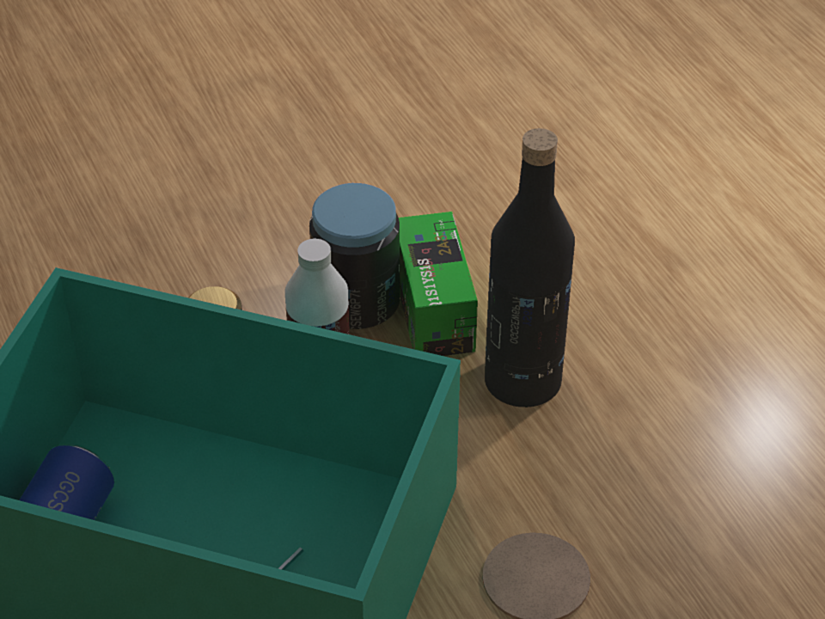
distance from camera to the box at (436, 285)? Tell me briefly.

Estimated at 1.63 m.

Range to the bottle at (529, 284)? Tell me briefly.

Looks like 1.50 m.

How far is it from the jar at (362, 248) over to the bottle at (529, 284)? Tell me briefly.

Roughly 0.19 m in a straight line.

